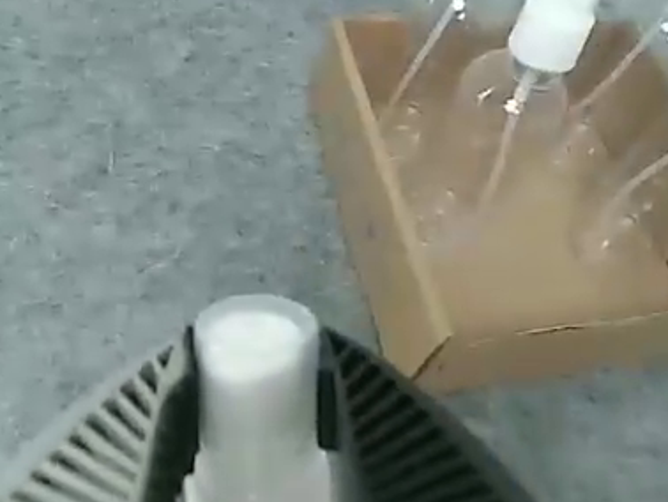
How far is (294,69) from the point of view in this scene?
368 millimetres

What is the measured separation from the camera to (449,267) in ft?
1.085

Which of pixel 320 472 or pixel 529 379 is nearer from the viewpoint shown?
pixel 320 472

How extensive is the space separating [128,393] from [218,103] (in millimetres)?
257

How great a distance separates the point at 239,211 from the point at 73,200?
0.066 metres

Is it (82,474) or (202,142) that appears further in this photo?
(202,142)

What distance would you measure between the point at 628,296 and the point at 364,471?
26.8 centimetres

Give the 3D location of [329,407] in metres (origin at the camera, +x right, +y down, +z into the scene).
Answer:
(-0.001, 0.024, 0.119)

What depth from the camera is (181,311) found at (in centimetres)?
29.8

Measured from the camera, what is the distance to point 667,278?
1.114 ft

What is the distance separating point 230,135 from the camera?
343 millimetres

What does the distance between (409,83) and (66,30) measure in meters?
0.156

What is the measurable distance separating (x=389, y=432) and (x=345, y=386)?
0.042 ft

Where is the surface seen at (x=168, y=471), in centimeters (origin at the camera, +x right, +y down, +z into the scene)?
(-2.1, 2.8, 10.1)

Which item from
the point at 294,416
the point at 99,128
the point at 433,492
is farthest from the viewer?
the point at 99,128

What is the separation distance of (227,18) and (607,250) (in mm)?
203

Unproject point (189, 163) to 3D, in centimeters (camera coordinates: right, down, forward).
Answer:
(-6.0, -3.7, 33.2)

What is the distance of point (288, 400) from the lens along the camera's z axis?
12.5 cm

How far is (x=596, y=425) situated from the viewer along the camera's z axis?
279 mm

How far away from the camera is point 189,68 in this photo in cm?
35.8

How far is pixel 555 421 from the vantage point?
0.908 ft

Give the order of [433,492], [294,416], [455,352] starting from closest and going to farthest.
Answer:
[433,492] < [294,416] < [455,352]

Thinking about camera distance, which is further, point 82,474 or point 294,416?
point 294,416
